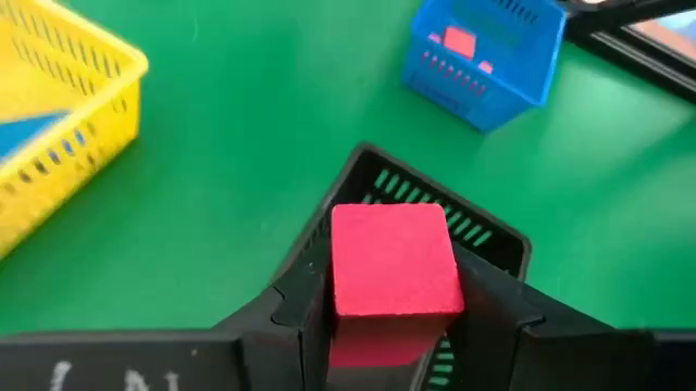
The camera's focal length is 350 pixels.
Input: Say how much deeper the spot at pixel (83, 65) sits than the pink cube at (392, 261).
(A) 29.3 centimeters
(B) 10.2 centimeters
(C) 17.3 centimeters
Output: (B) 10.2 centimeters
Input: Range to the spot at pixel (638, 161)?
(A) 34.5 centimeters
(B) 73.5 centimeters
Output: (A) 34.5 centimeters
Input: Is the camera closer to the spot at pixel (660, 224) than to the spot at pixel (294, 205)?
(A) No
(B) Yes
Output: (A) No
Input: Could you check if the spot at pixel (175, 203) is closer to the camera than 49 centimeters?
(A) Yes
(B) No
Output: (A) Yes
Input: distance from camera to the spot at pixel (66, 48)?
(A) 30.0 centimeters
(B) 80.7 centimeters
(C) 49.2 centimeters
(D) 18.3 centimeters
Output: (D) 18.3 centimeters
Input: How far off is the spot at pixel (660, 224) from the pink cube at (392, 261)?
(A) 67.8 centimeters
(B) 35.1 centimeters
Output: (B) 35.1 centimeters
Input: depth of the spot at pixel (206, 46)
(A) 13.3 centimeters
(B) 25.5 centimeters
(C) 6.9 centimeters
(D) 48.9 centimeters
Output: (B) 25.5 centimeters
